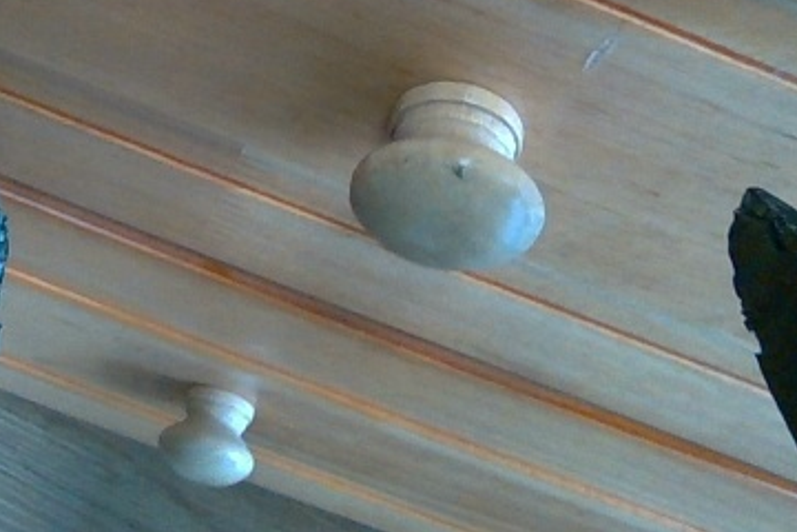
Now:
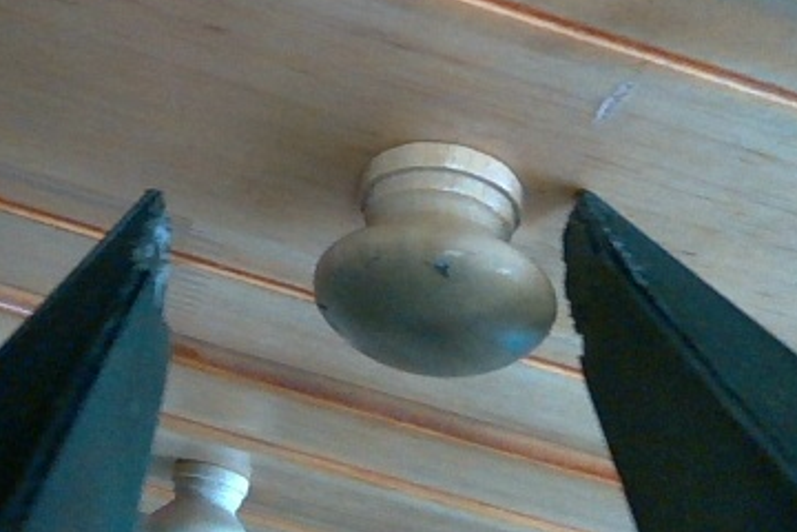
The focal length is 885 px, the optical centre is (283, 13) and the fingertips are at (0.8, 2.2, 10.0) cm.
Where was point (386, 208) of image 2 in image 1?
[413, 130]
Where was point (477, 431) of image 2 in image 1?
[464, 363]
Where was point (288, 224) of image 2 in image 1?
[325, 153]
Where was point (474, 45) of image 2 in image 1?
out of view
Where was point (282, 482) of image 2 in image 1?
[282, 409]
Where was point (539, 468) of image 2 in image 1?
[513, 407]
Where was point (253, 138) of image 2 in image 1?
[306, 71]
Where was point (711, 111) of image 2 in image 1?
[675, 66]
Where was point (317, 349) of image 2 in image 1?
[332, 276]
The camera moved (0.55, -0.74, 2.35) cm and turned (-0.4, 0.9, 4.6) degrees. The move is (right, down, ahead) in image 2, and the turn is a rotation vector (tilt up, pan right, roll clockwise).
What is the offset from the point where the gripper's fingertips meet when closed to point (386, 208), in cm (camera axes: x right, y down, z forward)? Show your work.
In image 1: (413, 130)
Lens distortion: small
With the camera's turn undone = (413, 130) rotated by (0.4, -0.9, -4.6) degrees = (407, 113)
Shift in y = 113 − 208 = -95 px
Pixels from centre = 113 − 13 = 100 px
Depth = (focal length × move down − pixels from centre × move ahead) / shift = (885 × (-0.74) − 100 × 2.35) / (-95) = (-654.9 − 235) / (-95) = -889.9 / (-95) = 9.4 cm
Right of the camera = (x − centre x) × depth / focal length = (386 − 283) × 9.4 / 885 = 1.1 cm
Down from the camera = (y − centre y) × depth / focal length = (208 − 13) × 9.4 / 885 = 2.1 cm
From the fingertips = (right, down, depth) − fingertips = (1.1, 2.1, 9.4) − (0.8, 2.2, 10.0) = (0.3, -0.1, -0.6) cm
Between the fingers? yes
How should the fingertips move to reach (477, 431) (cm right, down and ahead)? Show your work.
In image 1: (464, 363)
Lens distortion: small
With the camera's turn undone = (464, 363) rotated by (0.4, -0.9, -4.6) degrees = (476, 340)
Shift in y = 340 − 431 = -91 px
Pixels from centre = 340 − 13 = 327 px
Depth = (focal length × move down − pixels from centre × move ahead) / shift = (885 × (-0.74) − 327 × 2.35) / (-91) = (-654.9 − 768.45) / (-91) = -1423.35 / (-91) = 15.6 cm
Right of the camera = (x − centre x) × depth / focal length = (477 − 283) × 15.6 / 885 = 3.4 cm
Down from the camera = (y − centre y) × depth / focal length = (431 − 13) × 15.6 / 885 = 7.4 cm
From the fingertips = (right, down, depth) − fingertips = (3.4, 7.4, 15.6) − (0.8, 2.2, 10.0) = (2.6, 5.2, 5.6) cm
Between the fingers? no
